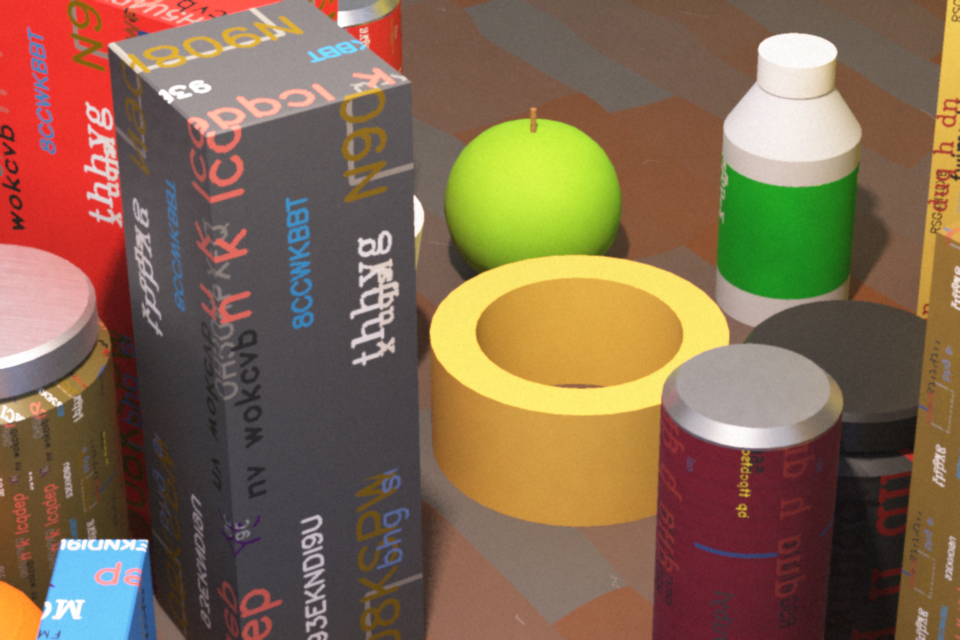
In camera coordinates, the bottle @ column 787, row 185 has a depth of 99.2 centimeters.
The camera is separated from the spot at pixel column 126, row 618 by 74.8 centimeters.
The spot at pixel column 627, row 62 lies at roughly 123.2 centimeters from the camera.
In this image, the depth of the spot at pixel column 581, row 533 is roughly 91.4 centimeters.
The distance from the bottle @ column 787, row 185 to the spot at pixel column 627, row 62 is 25.5 centimeters.
